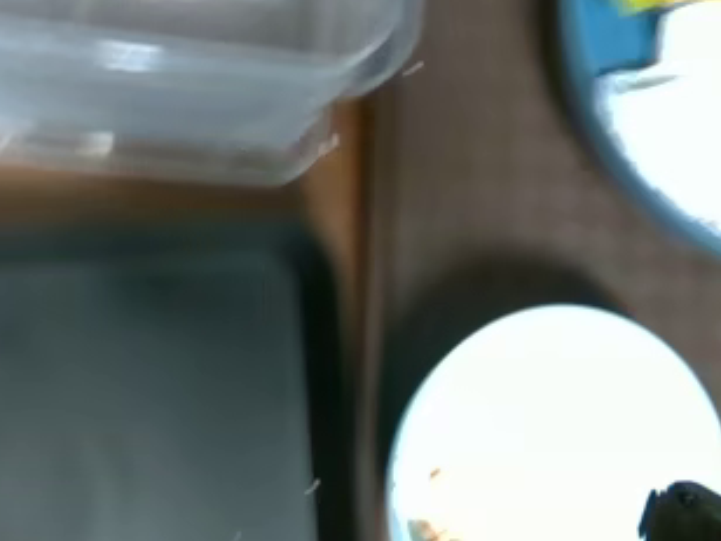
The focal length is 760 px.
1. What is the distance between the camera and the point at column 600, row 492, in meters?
0.290 meters
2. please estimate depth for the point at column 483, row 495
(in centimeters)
28.2 centimeters
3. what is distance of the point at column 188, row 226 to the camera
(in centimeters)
28.4 centimeters
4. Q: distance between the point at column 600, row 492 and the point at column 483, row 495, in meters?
0.045 meters
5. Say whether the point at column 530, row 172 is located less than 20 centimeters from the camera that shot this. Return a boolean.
False
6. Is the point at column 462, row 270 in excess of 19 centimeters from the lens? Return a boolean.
True
